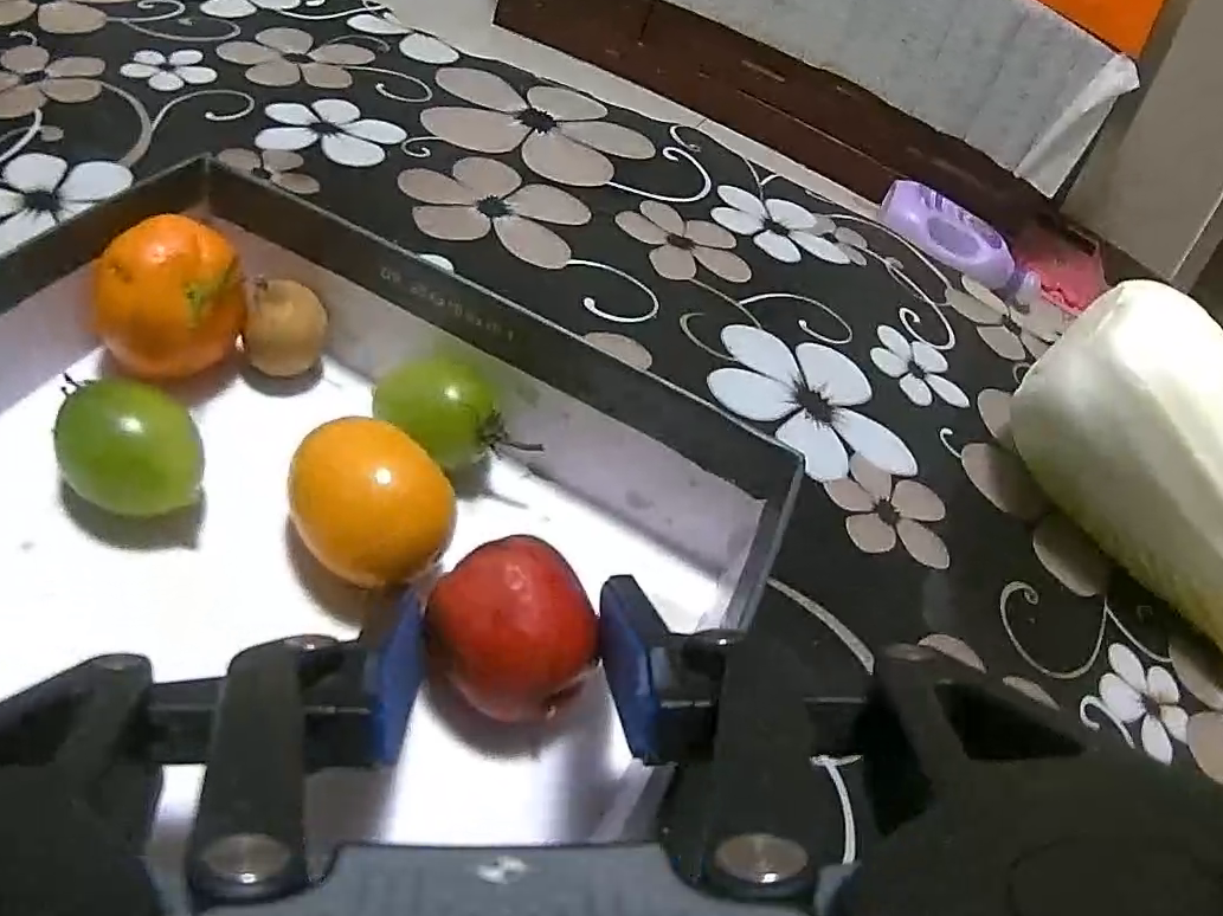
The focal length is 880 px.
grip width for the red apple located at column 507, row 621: 1 inch
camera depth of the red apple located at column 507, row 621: 5 inches
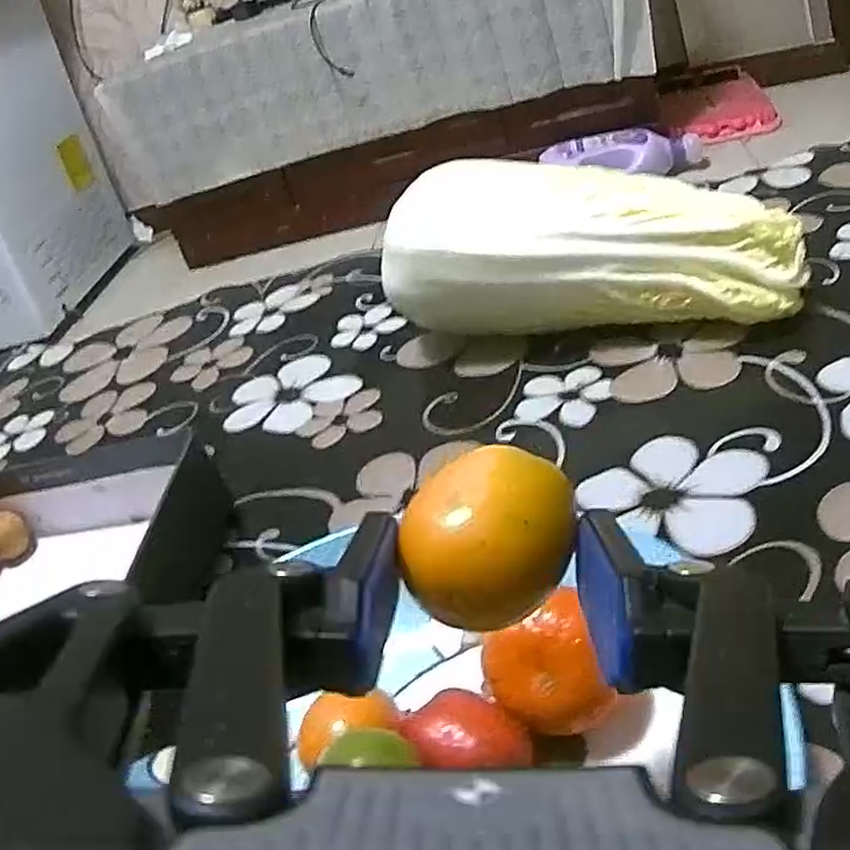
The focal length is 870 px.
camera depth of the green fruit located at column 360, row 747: 8 inches
